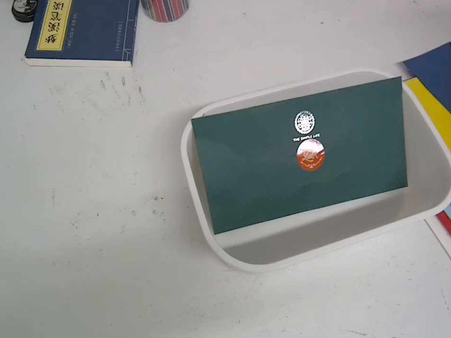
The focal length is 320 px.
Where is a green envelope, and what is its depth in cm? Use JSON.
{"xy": [310, 152], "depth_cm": 30.7}
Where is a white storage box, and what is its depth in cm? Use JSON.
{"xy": [263, 247], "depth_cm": 32.8}
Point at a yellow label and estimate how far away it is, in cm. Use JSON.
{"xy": [59, 3], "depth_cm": 42.7}
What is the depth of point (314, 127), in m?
0.30
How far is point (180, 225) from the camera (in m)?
0.33
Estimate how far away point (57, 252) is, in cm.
31.9
